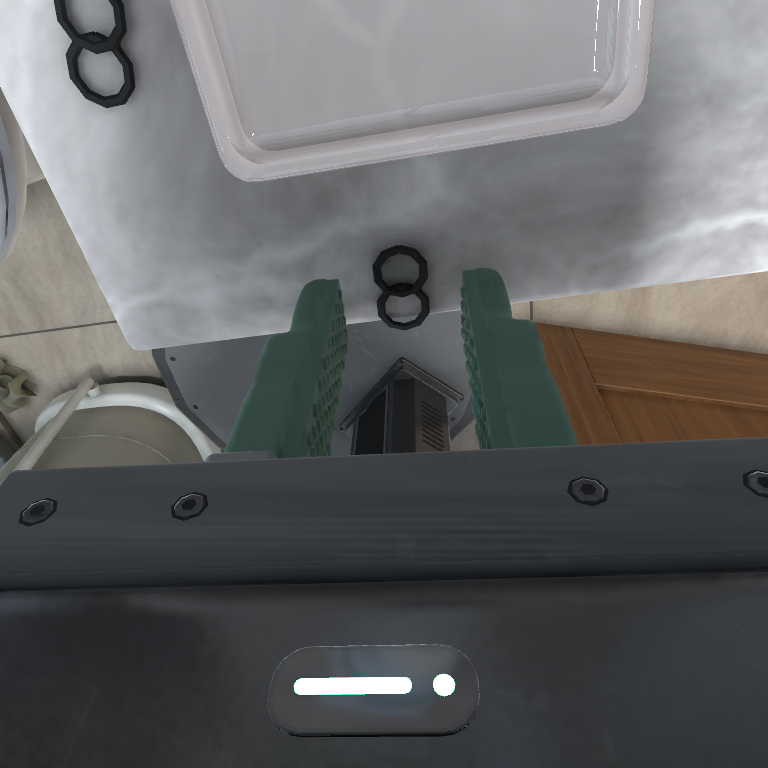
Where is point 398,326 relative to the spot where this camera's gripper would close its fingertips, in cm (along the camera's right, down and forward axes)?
(-0.1, 0.4, 1.4)

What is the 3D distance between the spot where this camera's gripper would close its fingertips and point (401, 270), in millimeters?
13

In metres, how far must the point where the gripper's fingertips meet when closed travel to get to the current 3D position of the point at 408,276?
0.01

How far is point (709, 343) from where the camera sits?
1158mm

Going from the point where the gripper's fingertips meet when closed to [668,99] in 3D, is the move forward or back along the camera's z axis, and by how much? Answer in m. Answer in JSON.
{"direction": "back", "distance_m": 0.023}

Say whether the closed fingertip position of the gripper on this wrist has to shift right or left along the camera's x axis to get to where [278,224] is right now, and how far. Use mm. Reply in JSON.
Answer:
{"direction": "left", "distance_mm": 35}

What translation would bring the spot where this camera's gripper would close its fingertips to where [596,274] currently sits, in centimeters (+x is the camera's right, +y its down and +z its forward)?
(5.7, -1.0, 0.5)

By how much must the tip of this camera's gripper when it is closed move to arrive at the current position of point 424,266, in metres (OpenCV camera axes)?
(0.006, -0.011, 0.001)

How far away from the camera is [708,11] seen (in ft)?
0.42

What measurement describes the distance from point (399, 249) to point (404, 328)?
0.086 feet

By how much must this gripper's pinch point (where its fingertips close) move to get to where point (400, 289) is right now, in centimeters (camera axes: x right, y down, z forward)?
(0.0, -0.6, 0.7)

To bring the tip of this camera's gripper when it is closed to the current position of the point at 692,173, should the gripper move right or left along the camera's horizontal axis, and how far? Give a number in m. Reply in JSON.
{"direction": "right", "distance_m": 0.075}

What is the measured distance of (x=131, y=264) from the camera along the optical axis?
6.70 inches

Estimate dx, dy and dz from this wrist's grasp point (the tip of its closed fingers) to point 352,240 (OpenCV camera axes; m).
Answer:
(-0.014, -0.019, 0.001)

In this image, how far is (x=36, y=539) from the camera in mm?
72

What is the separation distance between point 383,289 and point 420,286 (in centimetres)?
1.1

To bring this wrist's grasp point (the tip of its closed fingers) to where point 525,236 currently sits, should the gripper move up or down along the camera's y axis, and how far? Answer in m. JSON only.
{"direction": "up", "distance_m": 0.019}

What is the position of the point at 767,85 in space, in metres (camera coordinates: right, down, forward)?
(0.092, -0.071, 0.137)

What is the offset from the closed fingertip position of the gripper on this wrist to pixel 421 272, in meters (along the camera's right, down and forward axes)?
(0.006, -0.010, 0.002)

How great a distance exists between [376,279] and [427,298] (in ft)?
0.05
